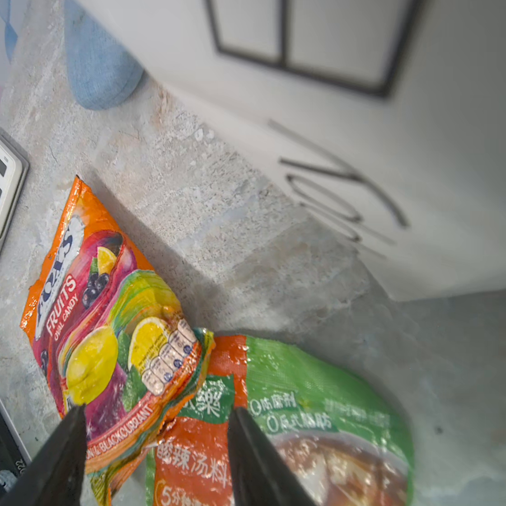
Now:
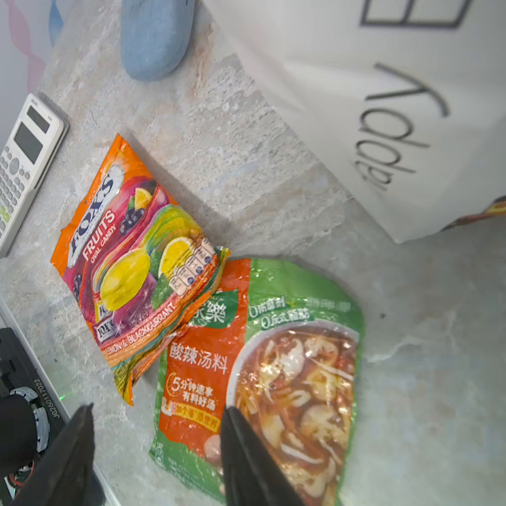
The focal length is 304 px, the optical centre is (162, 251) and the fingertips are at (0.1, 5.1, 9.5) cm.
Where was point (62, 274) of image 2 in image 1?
[31, 344]
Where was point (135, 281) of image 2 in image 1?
[103, 370]
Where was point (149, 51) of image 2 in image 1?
[97, 76]
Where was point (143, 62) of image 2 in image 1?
[92, 89]
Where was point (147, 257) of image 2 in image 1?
[115, 340]
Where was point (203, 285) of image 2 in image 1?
[186, 381]
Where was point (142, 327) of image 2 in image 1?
[115, 432]
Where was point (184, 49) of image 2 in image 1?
[141, 68]
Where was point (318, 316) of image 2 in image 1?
[343, 427]
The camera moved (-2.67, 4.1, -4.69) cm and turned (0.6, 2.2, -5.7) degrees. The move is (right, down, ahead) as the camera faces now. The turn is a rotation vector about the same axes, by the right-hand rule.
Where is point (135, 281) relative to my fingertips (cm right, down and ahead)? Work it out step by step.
Same point in image 1: (103, 370)
Lens distortion: small
With the camera's turn undone = (103, 370) rotated by (-0.6, -2.2, 5.7) degrees = (79, 368)
Disparity in y = 368 − 281 = 87 px
Pixels from centre = 368 − 251 = 117 px
Depth = (focal length × move down − pixels from centre × move ahead) ÷ disparity = (304 × 4.1 − 117 × (-4.69)) ÷ 87 = (1246.4 − (-548.73)) ÷ 87 = 1795.13 ÷ 87 = 20.6 cm
Right of the camera = (x − centre x) × depth ÷ focal length = (135 − 162) × 20.6 ÷ 304 = -1.8 cm
Down from the camera = (y − centre y) × depth ÷ focal length = (281 − 251) × 20.6 ÷ 304 = 2.0 cm
Offset = (right, down, depth) − fingertips = (-1.8, 2.0, 20.6) − (0.1, 5.1, 9.5) = (-1.9, -3.1, 11.1) cm
Between the fingers? no
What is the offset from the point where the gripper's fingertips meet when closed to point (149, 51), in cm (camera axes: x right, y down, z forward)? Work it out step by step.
Same point in image 1: (97, 76)
Lens distortion: small
With the camera's turn undone = (97, 76) rotated by (-0.6, -2.2, 5.7) degrees = (103, 73)
Disparity in x = 103 − 149 = -46 px
Pixels from centre = 103 − 162 = -59 px
Depth = (focal length × move right − pixels from centre × move ahead) ÷ disparity = (304 × (-2.67) − (-59) × (-4.69)) ÷ (-46) = (-811.68 − 276.71) ÷ (-46) = -1088.39 ÷ (-46) = 23.7 cm
Right of the camera ≈ -0.9 cm
Down from the camera ≈ -14.5 cm
Offset = (right, down, depth) − fingertips = (-0.9, -14.5, 23.7) − (0.1, 5.1, 9.5) = (-1.0, -19.6, 14.2) cm
Between the fingers? no
